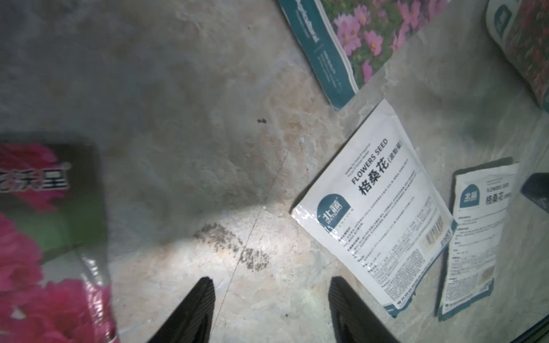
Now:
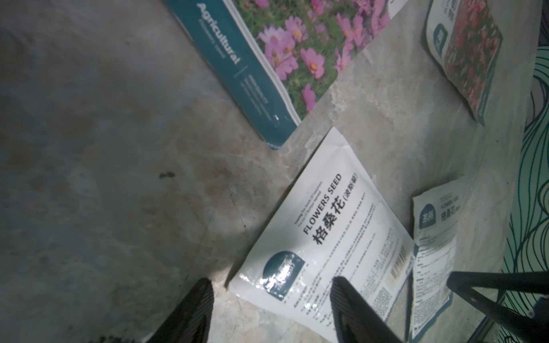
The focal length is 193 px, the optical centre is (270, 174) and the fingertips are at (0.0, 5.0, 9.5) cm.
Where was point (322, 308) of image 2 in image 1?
[361, 249]
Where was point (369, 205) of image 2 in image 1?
[410, 171]
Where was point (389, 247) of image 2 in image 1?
[427, 213]
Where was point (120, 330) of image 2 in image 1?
[225, 222]
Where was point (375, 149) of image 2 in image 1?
[421, 124]
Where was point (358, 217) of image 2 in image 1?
[399, 179]
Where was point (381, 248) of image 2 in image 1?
[418, 212]
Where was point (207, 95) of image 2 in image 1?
[292, 66]
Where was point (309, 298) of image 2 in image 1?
[351, 238]
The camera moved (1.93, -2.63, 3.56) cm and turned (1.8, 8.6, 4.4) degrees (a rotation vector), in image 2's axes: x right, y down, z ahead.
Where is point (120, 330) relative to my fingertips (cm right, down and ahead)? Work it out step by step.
In image 1: (225, 222)
Lens distortion: small
Corrected for the turn = (225, 222) rotated by (-1.8, -8.6, -4.4) degrees = (197, 236)
Parallax in y = 236 − 330 = -94 px
Pixels from centre = 236 − 174 = 62 px
Depth = (focal length × move down − pixels from centre × move ahead) / parallax = (193 × (-2.63) − 62 × 3.56) / (-94) = (-507.59 − 220.72) / (-94) = -728.31 / (-94) = 7.7 cm
Right of the camera ≈ -6.1 cm
Down from the camera ≈ 5.9 cm
From the fingertips = (right, down, depth) − fingertips = (-6.1, 5.9, 7.7) − (0.0, 5.0, 9.5) = (-6.1, 0.9, -1.8) cm
Between the fingers? no
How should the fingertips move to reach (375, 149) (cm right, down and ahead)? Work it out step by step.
In image 1: (421, 124)
Lens distortion: small
Corrected for the turn = (421, 124) rotated by (-1.8, -8.6, -4.4) degrees = (375, 126)
Parallax in y = 126 − 149 = -23 px
Pixels from centre = 126 − 174 = -48 px
Depth = (focal length × move down − pixels from centre × move ahead) / parallax = (193 × (-2.63) − (-48) × 3.56) / (-23) = (-507.59 − (-170.88)) / (-23) = -336.71 / (-23) = 14.6 cm
Right of the camera = (x − centre x) × depth / focal length = (375 − 270) × 14.6 / 193 = 7.9 cm
Down from the camera = (y − centre y) × depth / focal length = (149 − 174) × 14.6 / 193 = -1.9 cm
From the fingertips = (right, down, depth) − fingertips = (7.9, -1.9, 14.6) − (0.0, 5.0, 9.5) = (7.9, -6.9, 5.1) cm
Between the fingers? no
